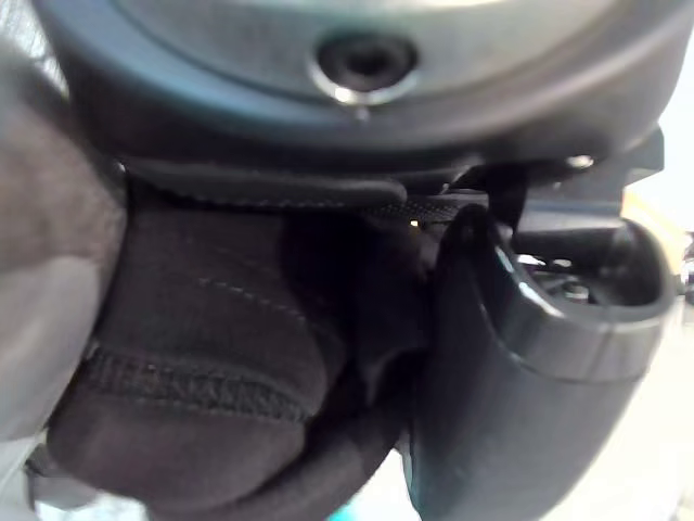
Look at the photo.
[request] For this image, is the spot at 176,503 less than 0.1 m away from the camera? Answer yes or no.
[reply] Yes
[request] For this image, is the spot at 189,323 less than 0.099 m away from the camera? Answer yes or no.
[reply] Yes
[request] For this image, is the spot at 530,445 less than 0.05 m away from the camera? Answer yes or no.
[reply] No
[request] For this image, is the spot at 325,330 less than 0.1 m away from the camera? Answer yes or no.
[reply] Yes
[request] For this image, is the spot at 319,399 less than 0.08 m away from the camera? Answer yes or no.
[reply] Yes
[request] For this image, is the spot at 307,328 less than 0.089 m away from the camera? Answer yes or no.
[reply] Yes
